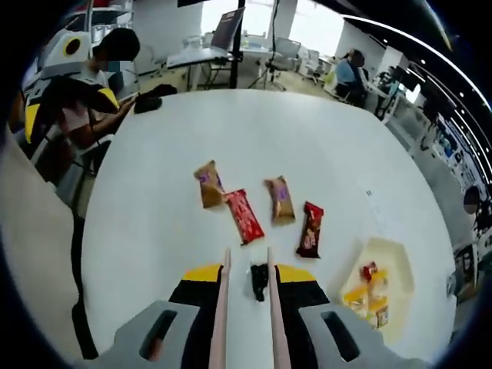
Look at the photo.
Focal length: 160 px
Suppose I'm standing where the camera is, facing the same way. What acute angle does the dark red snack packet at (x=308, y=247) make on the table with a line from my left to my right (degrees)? 71
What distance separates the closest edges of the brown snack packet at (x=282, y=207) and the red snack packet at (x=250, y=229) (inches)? 1
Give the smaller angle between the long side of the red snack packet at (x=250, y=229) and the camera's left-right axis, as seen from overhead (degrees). 68
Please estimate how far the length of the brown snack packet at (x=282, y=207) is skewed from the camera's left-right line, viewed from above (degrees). 83
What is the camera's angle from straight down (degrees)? 37
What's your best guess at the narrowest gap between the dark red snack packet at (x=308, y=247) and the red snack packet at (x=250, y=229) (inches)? 2
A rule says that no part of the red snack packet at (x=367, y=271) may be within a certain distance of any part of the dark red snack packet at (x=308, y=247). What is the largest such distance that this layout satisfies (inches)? 3
